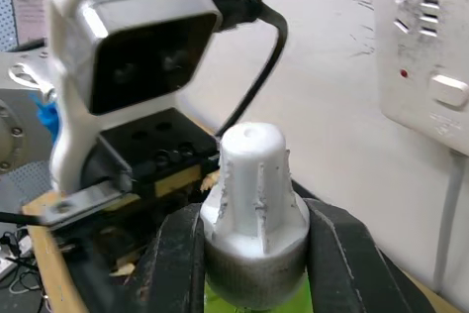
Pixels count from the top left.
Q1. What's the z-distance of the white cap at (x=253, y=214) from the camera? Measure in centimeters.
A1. around 8.2 cm

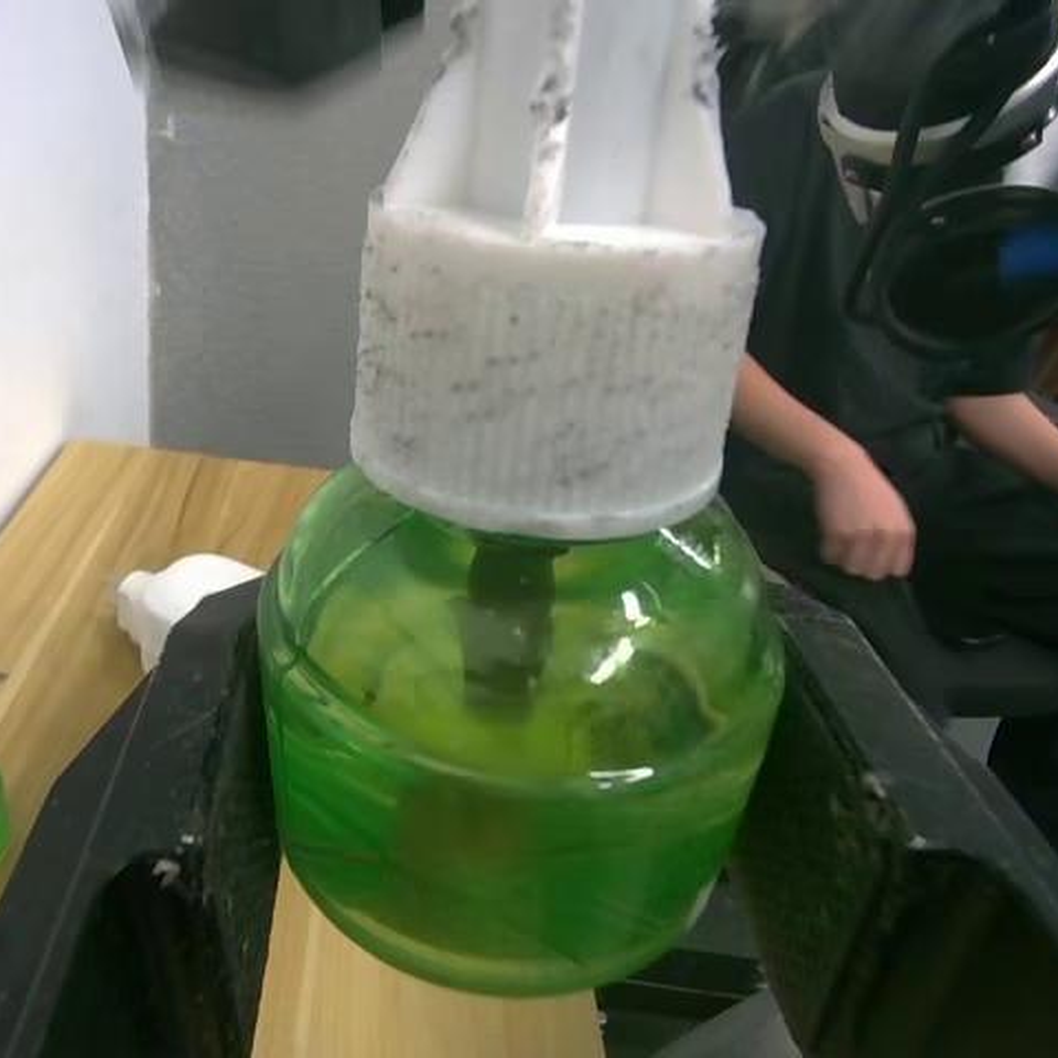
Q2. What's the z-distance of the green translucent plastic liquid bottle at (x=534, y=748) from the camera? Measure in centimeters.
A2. around 6.2 cm

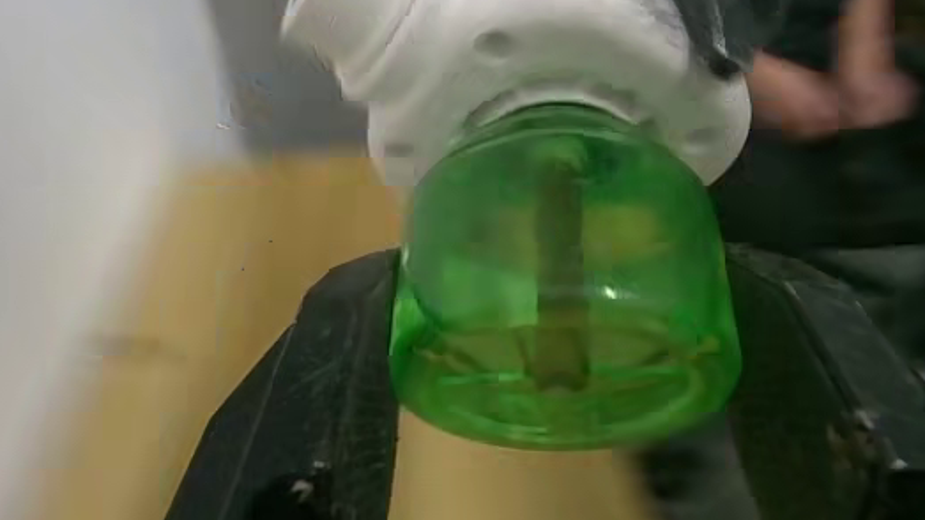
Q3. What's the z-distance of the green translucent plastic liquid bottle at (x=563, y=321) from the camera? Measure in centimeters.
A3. around 7.4 cm

